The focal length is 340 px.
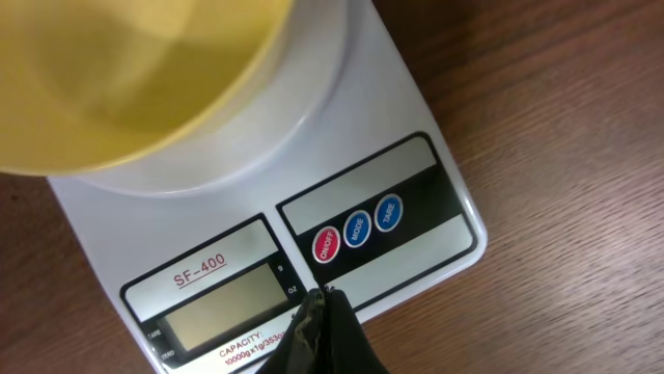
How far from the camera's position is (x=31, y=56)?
0.113 metres

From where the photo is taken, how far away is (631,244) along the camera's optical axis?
156 mm

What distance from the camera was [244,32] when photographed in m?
0.118

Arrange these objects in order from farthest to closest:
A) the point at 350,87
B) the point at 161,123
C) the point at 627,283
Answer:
the point at 627,283 > the point at 350,87 > the point at 161,123

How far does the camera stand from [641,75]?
158 mm

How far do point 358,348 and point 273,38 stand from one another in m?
0.067

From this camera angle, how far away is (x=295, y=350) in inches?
2.43

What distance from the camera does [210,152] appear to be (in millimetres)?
123

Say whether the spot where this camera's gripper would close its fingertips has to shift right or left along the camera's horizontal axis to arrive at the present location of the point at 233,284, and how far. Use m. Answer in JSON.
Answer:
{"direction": "left", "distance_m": 0.040}

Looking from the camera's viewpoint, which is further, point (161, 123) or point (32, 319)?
point (32, 319)

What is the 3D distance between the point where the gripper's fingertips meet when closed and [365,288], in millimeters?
49

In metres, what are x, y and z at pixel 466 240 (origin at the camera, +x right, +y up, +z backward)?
(0.056, -0.022, -0.141)

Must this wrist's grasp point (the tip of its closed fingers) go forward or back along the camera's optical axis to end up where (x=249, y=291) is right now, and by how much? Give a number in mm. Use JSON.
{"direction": "forward", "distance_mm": 44}

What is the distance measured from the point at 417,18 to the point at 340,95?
0.205 ft

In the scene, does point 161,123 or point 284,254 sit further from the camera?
point 284,254

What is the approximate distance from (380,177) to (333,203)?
0.022 metres

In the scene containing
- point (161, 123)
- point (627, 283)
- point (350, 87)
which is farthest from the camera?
point (627, 283)

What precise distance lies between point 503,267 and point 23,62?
8.04 inches

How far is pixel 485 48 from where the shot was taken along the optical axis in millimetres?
159

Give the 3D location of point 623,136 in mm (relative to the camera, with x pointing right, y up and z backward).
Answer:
(137, 24, -157)

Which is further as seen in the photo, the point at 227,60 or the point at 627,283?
the point at 627,283

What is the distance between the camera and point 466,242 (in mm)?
141

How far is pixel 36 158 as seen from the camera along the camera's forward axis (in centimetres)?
7.9

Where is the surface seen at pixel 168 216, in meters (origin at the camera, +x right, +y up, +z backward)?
(-0.066, -0.012, -0.135)

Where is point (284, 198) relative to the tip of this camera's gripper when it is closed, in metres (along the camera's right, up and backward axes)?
(-0.018, 0.029, -0.041)

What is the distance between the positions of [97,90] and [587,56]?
0.688ft

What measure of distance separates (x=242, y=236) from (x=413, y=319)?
88 millimetres
